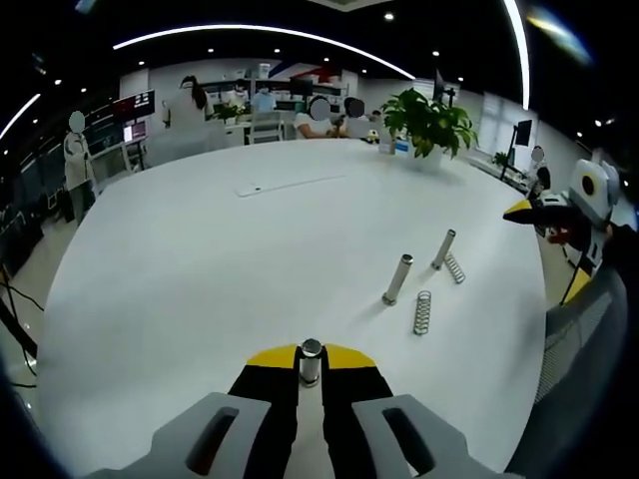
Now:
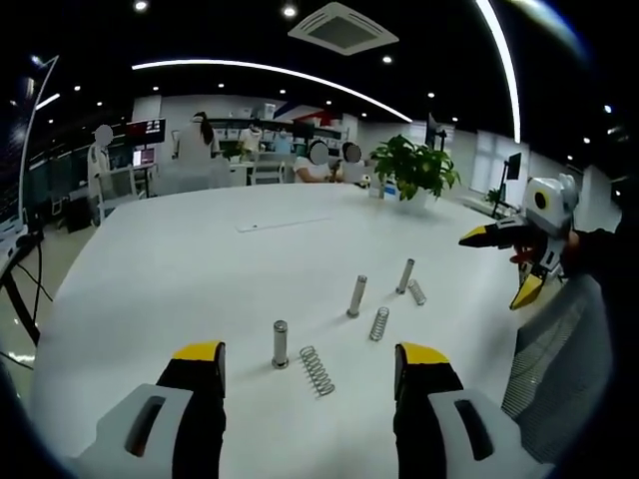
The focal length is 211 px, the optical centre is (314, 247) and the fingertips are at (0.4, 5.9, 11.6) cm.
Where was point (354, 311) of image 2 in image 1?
[393, 297]
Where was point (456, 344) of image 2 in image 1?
[499, 335]
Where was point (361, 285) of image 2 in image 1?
[405, 268]
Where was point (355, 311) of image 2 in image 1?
[394, 297]
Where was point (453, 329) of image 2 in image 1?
[496, 318]
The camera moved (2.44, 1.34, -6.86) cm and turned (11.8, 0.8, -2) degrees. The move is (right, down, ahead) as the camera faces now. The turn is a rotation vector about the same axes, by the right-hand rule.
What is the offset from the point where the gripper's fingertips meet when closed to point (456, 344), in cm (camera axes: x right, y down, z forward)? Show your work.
Same point in image 1: (499, 335)
Lens distortion: too large to triangulate
Depth by eye ~ 21.1 cm
Right of the camera ~ 19.0 cm
Down from the camera ~ 12.9 cm
From the fingertips = (right, down, depth) - fingertips = (19.0, 12.9, 21.1) - (0.4, 5.9, 11.6) = (18.6, 7.0, 9.5) cm
Between the fingers? no
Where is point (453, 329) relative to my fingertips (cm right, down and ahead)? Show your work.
Same point in image 1: (496, 318)
Lens distortion: too large to triangulate
Depth by eye ~ 23.7 cm
Right of the camera ~ 20.0 cm
Down from the camera ~ 11.7 cm
From the fingertips = (right, down, depth) - fingertips = (20.0, 11.7, 23.7) - (0.4, 5.9, 11.6) = (19.6, 5.8, 12.1) cm
Between the fingers? no
